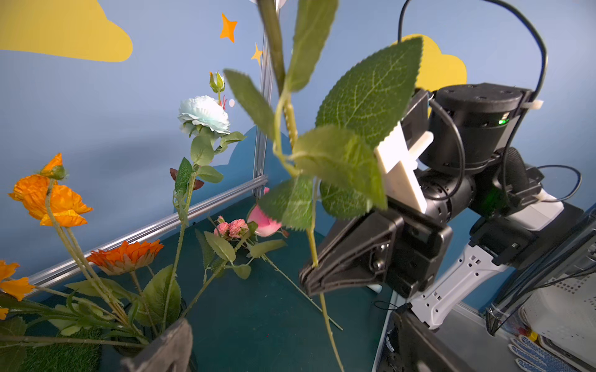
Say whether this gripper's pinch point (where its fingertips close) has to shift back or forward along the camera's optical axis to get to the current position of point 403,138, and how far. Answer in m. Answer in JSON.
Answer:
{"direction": "forward", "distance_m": 0.031}

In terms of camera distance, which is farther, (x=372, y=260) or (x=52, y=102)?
(x=52, y=102)

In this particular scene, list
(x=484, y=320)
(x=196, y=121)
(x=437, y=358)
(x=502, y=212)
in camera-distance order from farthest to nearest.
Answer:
(x=484, y=320)
(x=196, y=121)
(x=502, y=212)
(x=437, y=358)

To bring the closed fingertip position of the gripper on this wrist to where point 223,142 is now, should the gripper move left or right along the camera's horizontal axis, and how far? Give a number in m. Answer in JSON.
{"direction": "left", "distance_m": 0.117}

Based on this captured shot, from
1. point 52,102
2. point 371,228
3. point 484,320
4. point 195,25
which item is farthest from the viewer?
point 484,320

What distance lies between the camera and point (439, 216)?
18.6 centimetres

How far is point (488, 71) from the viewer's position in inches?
19.92

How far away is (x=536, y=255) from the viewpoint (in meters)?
0.357

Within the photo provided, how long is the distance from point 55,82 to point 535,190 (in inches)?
28.46

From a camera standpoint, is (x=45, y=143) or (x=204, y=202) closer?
(x=45, y=143)

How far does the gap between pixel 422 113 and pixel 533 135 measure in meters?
0.637

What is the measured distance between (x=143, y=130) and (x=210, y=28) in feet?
1.030

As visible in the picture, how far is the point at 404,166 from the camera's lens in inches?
5.31

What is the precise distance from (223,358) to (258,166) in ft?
2.178

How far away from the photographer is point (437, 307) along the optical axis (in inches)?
18.12

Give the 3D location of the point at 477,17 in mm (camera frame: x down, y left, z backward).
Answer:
(-401, -425, -483)

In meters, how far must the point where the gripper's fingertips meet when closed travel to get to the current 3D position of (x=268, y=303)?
0.543

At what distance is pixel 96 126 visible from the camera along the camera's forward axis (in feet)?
1.473

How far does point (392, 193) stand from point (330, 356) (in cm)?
50.3

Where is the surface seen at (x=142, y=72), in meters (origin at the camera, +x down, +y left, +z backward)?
(-0.277, 0.347, -0.477)

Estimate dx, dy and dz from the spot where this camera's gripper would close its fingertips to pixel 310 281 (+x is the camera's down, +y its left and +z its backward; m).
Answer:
(0.002, -0.012, -0.053)

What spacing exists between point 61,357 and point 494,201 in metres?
0.743

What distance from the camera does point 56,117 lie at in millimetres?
396

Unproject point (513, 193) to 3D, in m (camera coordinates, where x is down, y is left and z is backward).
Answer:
(-0.008, -0.218, -0.206)

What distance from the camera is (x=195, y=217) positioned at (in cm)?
75.3

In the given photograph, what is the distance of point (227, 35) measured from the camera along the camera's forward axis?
1.989ft

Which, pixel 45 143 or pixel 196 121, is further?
pixel 45 143
